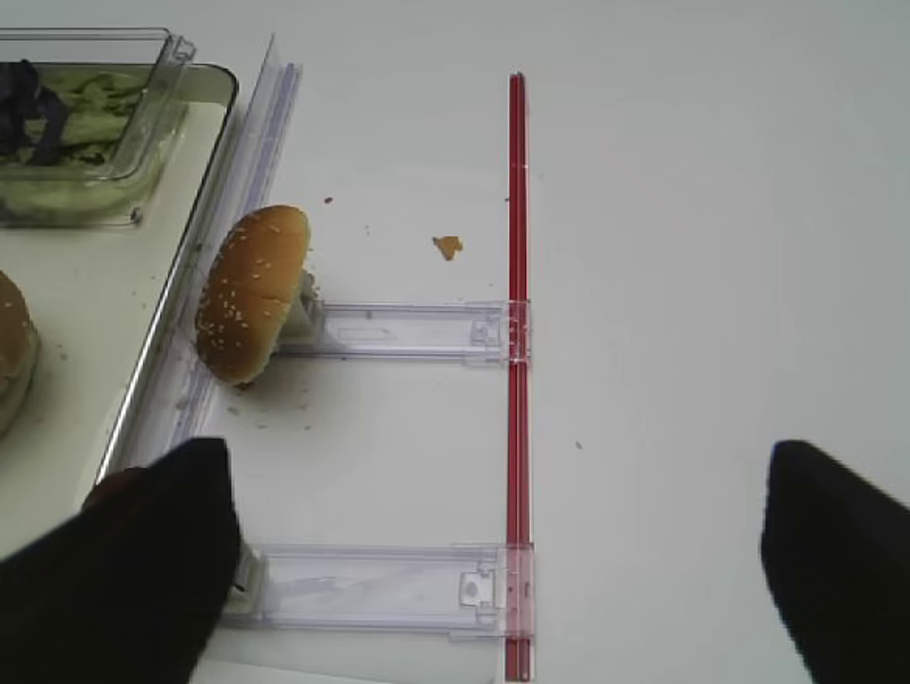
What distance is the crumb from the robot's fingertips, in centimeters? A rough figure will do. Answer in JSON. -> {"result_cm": 34}
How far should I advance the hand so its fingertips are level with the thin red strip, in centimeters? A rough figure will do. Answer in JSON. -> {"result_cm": 27}
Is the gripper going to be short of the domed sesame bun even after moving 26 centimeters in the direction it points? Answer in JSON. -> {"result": false}
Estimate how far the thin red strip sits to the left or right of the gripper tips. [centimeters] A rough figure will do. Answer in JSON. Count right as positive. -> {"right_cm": 1}
